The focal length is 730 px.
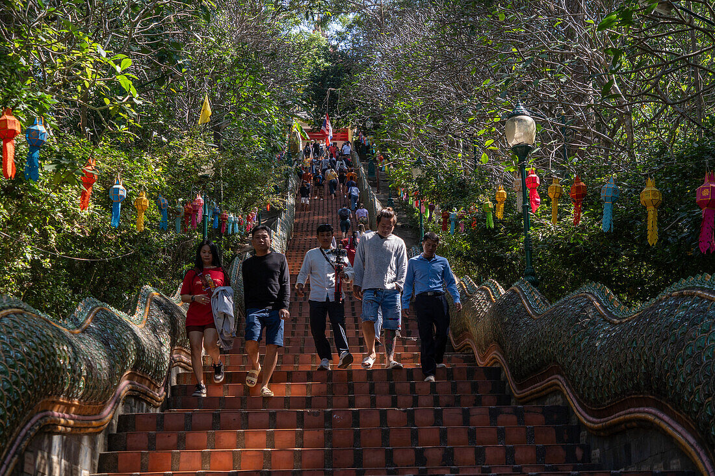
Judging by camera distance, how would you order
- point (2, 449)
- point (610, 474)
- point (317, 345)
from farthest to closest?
1. point (317, 345)
2. point (610, 474)
3. point (2, 449)

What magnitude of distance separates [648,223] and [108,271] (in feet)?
34.3

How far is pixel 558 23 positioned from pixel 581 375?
7592 mm

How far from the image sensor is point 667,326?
14.0 ft

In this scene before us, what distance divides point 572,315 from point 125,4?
8178mm

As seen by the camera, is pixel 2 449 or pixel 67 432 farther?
pixel 67 432

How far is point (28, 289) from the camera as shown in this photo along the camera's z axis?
12.0 m

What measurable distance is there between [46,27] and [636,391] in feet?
24.5

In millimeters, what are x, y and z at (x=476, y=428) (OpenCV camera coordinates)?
(906, 1460, 5605)

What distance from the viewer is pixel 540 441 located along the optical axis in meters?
5.71

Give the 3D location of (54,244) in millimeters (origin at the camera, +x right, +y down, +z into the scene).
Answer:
(-4573, 98, 11086)

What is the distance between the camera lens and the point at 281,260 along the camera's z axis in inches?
270

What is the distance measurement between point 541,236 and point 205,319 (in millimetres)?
5915

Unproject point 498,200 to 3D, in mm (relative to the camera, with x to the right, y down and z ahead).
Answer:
(2590, -679, 13438)

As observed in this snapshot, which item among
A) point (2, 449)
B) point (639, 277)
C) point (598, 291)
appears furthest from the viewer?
point (639, 277)

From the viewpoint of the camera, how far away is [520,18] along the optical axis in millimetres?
13172

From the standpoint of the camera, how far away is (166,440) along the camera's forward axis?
5.54 meters

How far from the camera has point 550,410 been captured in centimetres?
600

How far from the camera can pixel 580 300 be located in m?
6.15

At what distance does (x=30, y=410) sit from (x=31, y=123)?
4.31 m

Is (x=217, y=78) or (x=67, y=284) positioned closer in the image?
(x=67, y=284)

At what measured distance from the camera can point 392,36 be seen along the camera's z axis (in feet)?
95.0

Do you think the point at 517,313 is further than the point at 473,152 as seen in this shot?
No
